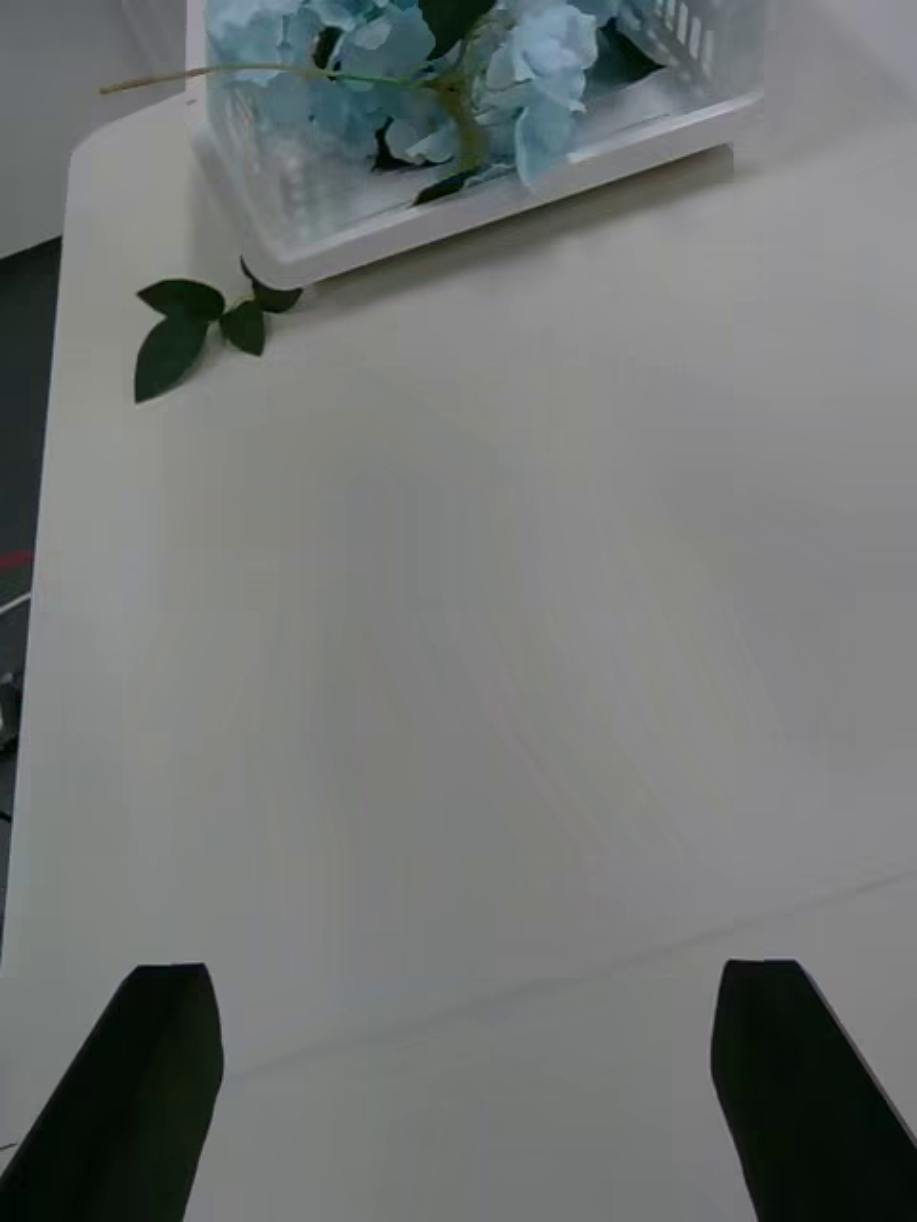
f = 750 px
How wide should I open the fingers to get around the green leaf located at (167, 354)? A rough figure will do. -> ~4 centimetres
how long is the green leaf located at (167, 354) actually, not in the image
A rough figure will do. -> ~7 centimetres
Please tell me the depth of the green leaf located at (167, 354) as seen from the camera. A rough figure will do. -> ~52 centimetres
